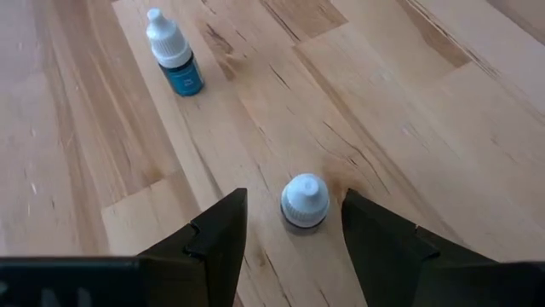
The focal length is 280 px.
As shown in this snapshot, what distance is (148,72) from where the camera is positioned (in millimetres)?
167

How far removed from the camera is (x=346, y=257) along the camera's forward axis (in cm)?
12.2

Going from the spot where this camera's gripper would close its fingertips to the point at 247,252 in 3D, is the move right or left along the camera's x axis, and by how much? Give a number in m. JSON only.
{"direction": "left", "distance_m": 0.023}

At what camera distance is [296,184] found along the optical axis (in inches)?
3.67

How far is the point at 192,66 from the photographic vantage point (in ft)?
0.468

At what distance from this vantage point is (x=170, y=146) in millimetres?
147

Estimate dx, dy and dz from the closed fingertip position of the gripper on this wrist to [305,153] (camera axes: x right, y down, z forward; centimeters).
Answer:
(0.6, -2.0, 3.4)

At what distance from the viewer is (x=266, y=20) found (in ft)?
0.595

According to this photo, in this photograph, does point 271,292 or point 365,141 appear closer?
point 271,292

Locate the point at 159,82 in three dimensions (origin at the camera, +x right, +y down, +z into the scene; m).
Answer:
(-0.069, -0.044, 0.164)

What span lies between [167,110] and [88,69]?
0.206 feet

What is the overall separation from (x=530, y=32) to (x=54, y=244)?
0.952 ft

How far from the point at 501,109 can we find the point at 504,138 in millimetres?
18

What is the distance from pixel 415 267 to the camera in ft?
0.198

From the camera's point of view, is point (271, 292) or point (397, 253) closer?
point (397, 253)

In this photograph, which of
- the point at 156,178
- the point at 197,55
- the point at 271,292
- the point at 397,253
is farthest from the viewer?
the point at 197,55

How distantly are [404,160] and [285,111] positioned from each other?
0.220 feet

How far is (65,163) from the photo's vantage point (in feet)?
0.473

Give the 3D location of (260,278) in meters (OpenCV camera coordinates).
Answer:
(-0.006, 0.053, 0.120)

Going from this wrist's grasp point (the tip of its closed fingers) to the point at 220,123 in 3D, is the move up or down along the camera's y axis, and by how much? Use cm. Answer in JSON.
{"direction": "up", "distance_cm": 3.7}

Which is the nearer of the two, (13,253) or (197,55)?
(13,253)

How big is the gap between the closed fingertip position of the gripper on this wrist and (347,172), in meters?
0.040

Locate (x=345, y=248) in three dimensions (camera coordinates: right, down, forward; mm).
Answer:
(32, 42, 124)

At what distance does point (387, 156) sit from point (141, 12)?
0.610 ft

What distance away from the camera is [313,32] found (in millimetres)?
176

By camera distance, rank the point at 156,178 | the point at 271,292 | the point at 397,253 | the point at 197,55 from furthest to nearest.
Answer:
the point at 197,55 > the point at 156,178 > the point at 271,292 > the point at 397,253

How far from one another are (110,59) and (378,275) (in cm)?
18.9
